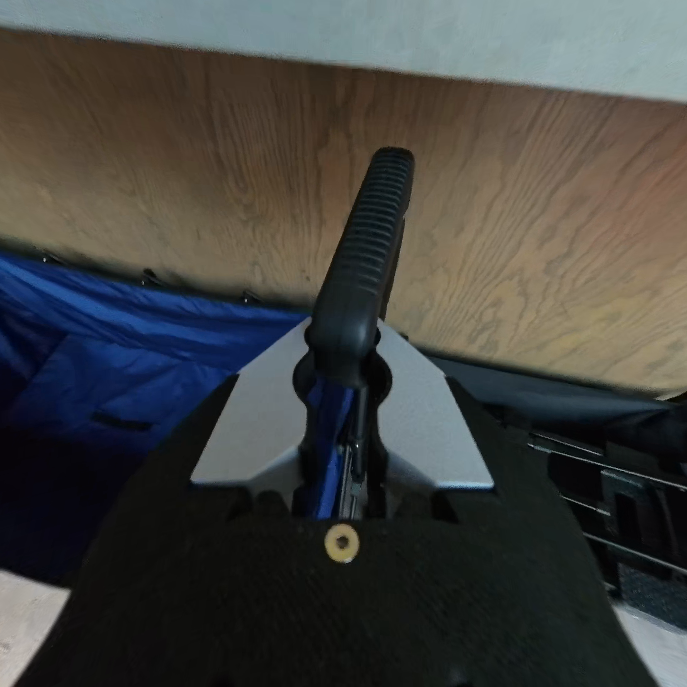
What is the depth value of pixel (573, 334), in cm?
59.2 cm
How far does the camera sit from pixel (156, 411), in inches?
33.5 in
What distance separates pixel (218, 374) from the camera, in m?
0.910 m
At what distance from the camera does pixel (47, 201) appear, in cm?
57.5 cm
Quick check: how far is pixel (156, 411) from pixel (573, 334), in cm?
107.7 cm
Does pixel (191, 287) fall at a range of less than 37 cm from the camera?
no
